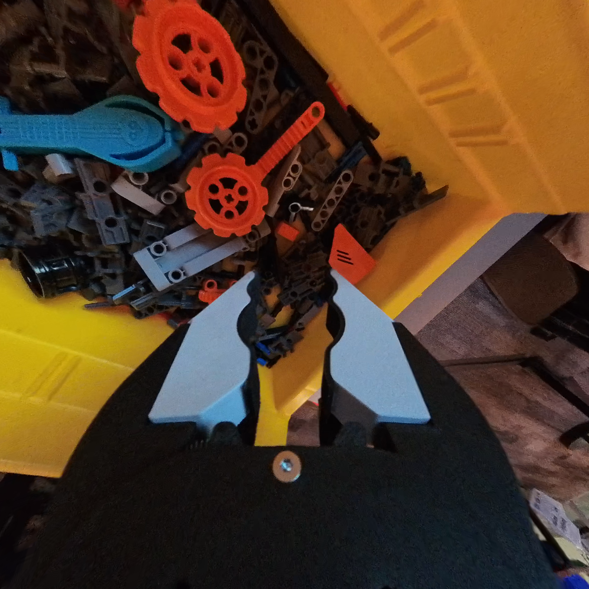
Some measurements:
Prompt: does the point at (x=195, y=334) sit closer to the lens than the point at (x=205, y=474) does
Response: Nope.

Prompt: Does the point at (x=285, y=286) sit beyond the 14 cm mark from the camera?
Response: Yep.

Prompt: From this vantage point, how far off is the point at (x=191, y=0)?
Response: 8.8 cm.

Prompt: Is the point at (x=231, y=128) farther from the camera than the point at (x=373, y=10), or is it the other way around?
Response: The point at (x=231, y=128).

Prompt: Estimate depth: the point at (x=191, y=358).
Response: 7.9 cm.

